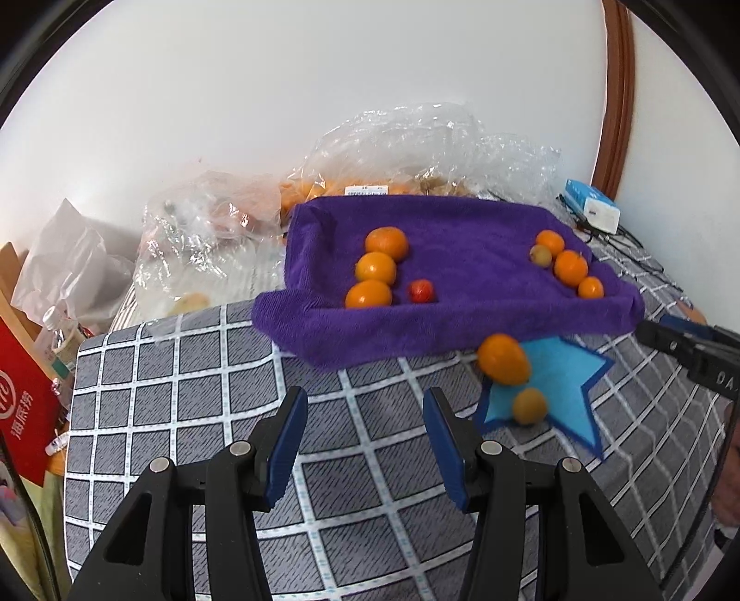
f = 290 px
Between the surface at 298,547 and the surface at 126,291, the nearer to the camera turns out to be the surface at 298,547.
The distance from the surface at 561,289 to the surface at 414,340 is 18.8 cm.
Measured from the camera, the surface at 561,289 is 24.6 cm away.
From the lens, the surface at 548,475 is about 6.2 cm away.
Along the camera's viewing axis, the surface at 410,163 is 37.3 cm out.
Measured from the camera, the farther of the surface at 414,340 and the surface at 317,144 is the surface at 317,144.
